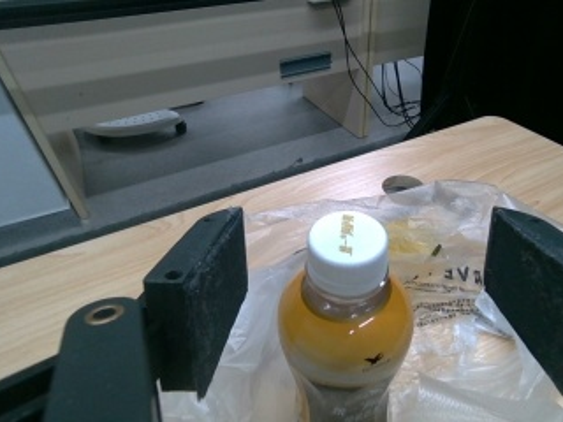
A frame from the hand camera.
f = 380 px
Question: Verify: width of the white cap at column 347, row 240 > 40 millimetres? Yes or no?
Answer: No.

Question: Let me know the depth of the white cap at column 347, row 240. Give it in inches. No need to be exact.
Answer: 5 inches.

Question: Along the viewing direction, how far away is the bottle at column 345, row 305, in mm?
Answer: 140 millimetres.

